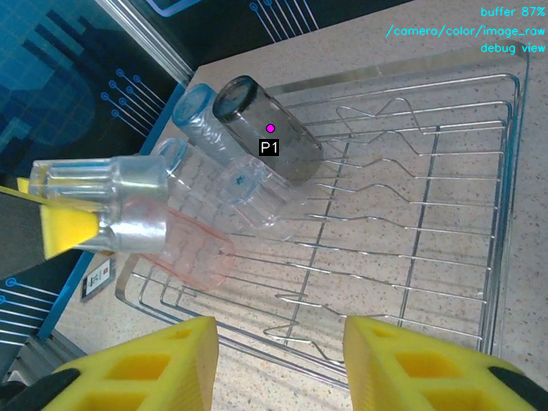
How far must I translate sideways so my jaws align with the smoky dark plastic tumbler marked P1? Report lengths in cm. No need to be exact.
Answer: Relative to the jaws, the side-to-side position of the smoky dark plastic tumbler marked P1 is 1 centimetre left.
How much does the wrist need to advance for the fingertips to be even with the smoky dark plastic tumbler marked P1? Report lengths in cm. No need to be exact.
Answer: Counting only the direction the gripper points, the smoky dark plastic tumbler marked P1 is ahead of the jaw tips by 31 centimetres.
